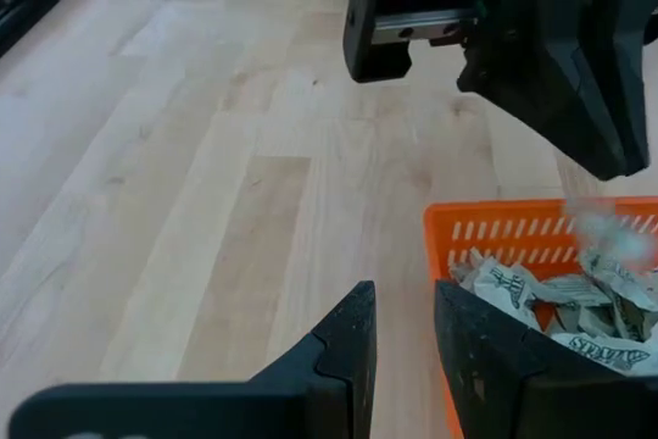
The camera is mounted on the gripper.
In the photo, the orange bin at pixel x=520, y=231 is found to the right of the gripper.
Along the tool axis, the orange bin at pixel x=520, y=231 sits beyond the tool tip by 4.2 in.
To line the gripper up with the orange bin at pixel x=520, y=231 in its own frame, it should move 3.0 in to the right and 0.9 in down.
